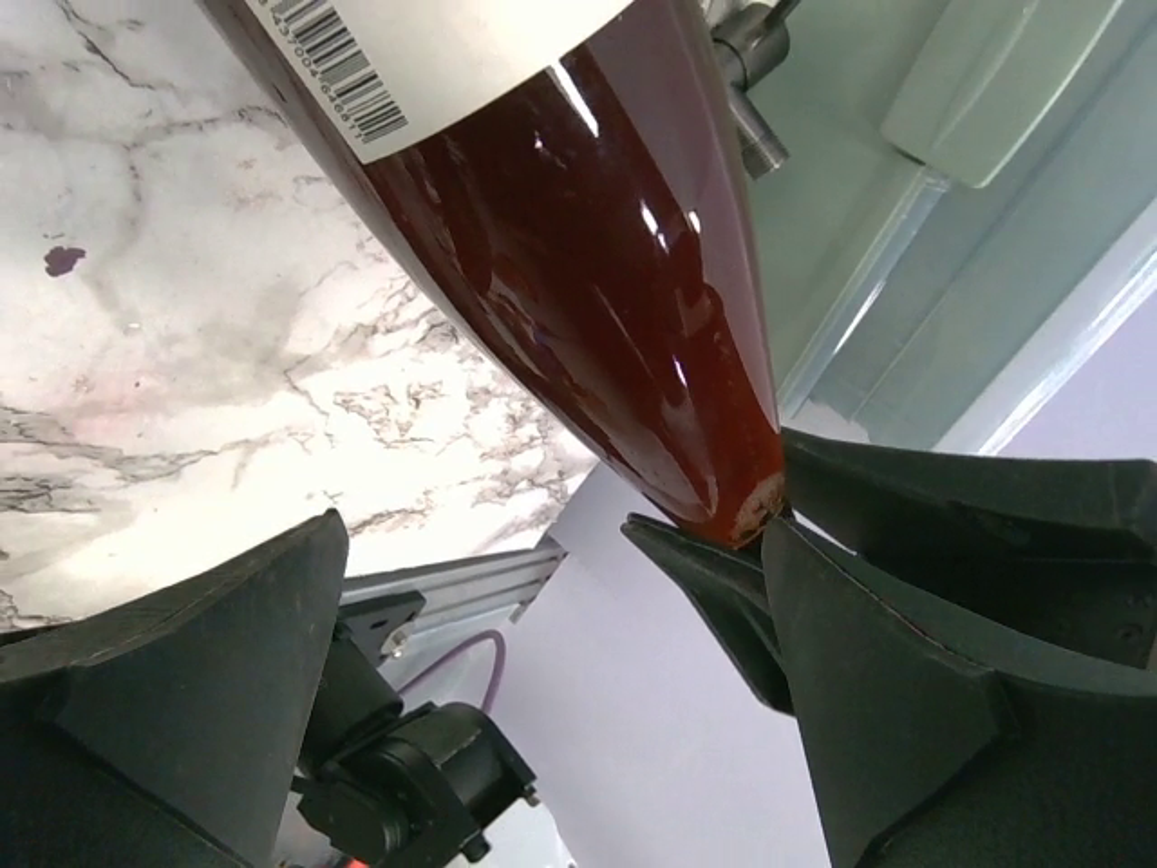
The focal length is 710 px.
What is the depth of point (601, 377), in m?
0.15
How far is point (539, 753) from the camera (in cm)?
68.4
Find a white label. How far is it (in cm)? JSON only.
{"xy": [395, 67], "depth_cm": 10.3}
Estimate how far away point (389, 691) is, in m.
0.40
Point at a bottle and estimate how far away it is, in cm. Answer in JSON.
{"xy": [555, 190], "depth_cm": 11.8}
